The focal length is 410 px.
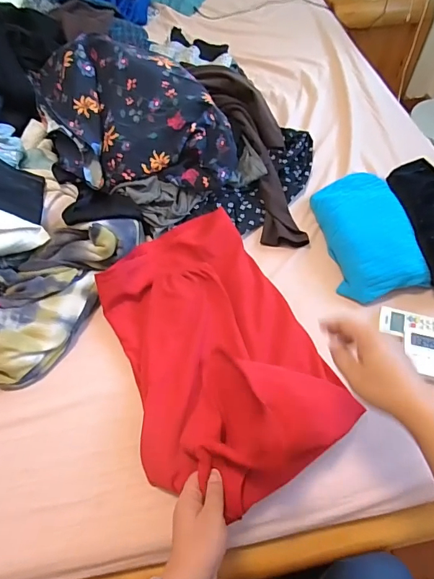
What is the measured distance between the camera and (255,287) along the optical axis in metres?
0.735

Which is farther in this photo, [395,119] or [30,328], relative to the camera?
[395,119]

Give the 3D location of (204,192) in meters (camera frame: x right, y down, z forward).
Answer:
(-0.026, -0.197, 0.829)

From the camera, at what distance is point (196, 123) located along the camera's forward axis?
77.6cm

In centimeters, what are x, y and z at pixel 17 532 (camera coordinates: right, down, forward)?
(-26.8, 32.7, 55.1)

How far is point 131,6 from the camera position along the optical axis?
126.6 centimetres

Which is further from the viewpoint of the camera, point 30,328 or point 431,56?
point 431,56

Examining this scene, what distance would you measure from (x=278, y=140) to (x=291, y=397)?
0.592m

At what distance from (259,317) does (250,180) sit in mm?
321

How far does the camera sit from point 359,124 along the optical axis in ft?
3.286

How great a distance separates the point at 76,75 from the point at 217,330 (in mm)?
615

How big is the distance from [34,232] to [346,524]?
0.678 metres

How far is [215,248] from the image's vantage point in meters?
0.779

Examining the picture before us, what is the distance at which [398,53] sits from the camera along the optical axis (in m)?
1.600

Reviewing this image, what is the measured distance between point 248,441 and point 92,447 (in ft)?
0.845

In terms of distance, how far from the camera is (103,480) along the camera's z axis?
0.579 meters

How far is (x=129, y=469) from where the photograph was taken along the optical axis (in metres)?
0.578

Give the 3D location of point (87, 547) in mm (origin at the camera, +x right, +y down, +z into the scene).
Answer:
(-175, 347, 550)

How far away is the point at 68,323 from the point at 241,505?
392 mm

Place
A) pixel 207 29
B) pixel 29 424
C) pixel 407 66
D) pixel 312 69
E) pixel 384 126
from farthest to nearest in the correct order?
pixel 407 66
pixel 207 29
pixel 312 69
pixel 384 126
pixel 29 424

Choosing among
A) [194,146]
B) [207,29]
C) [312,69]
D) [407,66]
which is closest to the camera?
[194,146]

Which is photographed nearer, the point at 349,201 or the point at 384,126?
the point at 349,201

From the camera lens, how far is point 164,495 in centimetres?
56.5
